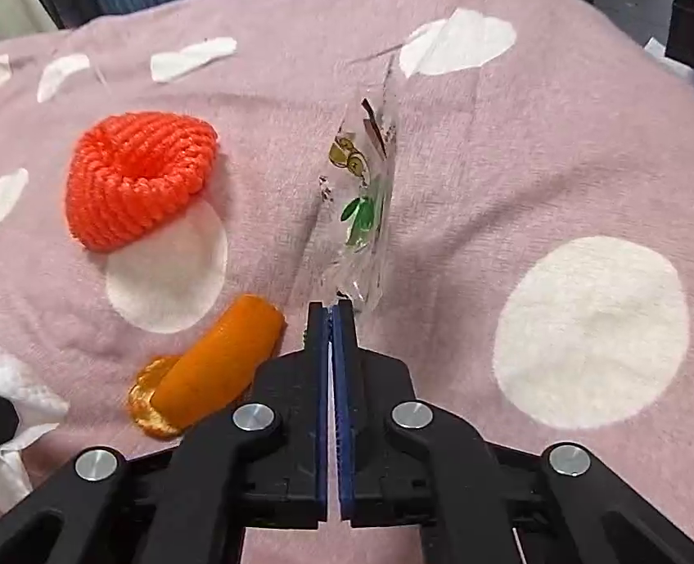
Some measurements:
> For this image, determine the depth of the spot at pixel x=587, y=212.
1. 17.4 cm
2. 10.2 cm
1. 17.4 cm
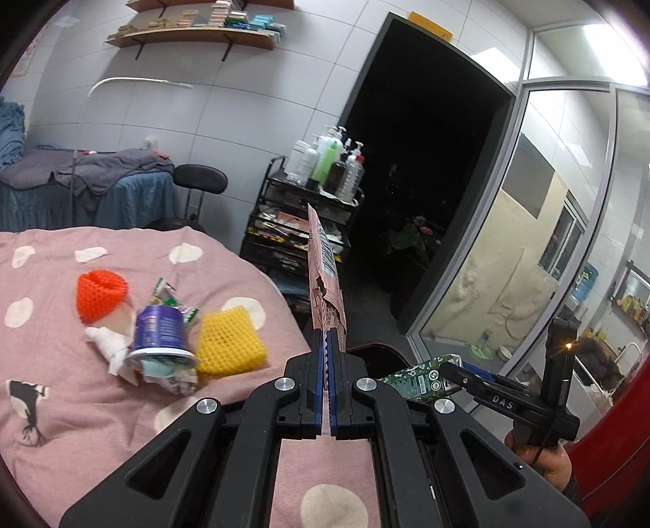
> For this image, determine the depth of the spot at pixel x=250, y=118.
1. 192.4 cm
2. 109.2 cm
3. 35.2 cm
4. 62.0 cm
2. 109.2 cm
